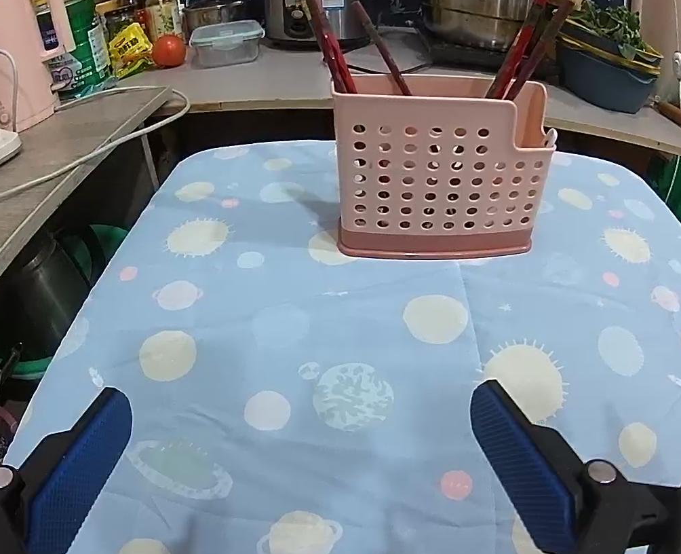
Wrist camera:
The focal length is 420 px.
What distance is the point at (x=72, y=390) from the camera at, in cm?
25.8 centimetres
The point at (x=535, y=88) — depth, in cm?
31.8 centimetres
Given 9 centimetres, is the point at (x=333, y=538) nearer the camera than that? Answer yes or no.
no
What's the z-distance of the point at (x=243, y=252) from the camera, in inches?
14.8 inches
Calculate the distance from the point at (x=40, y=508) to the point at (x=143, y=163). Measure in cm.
68.1 centimetres
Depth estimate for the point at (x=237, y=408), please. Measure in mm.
259 millimetres
